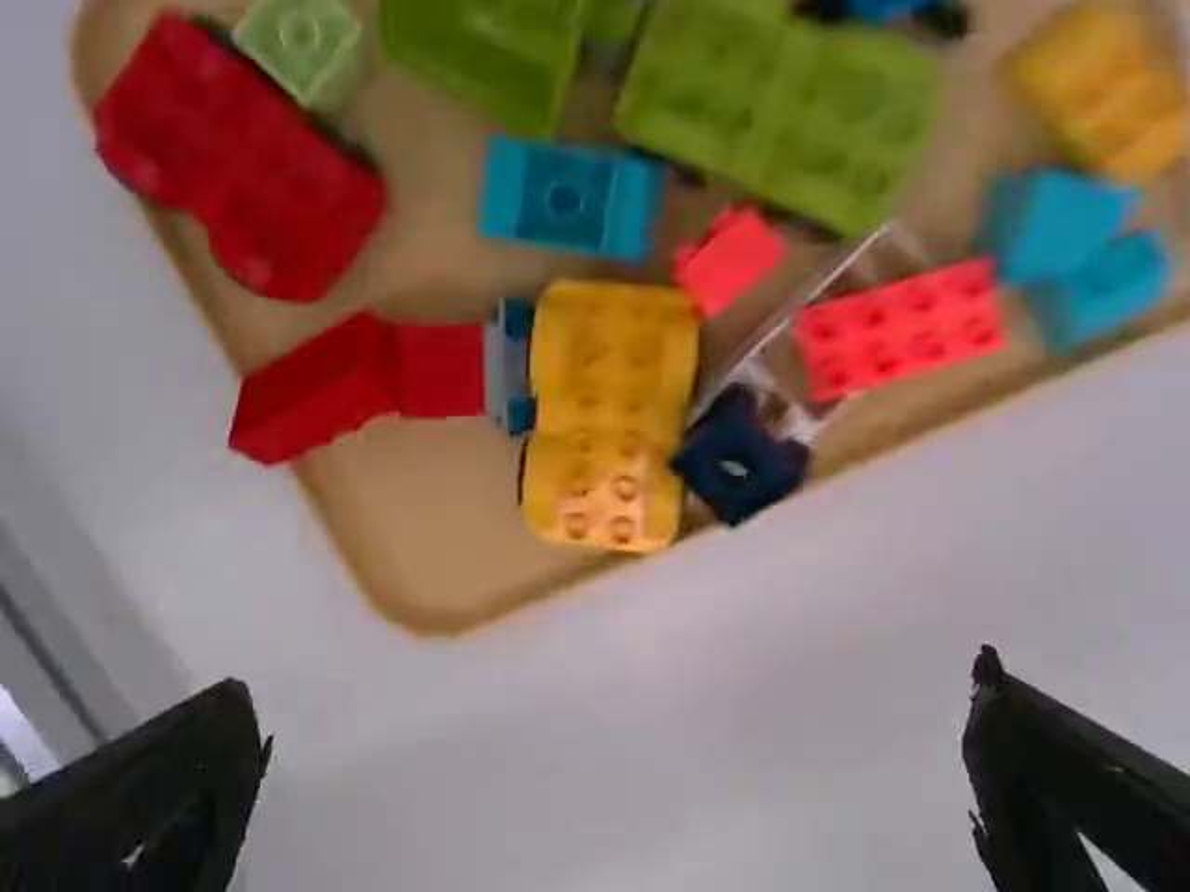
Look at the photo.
The dark blue block at x=740, y=459 is approximately 3.6 cm in width.
The dark blue block at x=740, y=459 is at a depth of 23.5 cm.
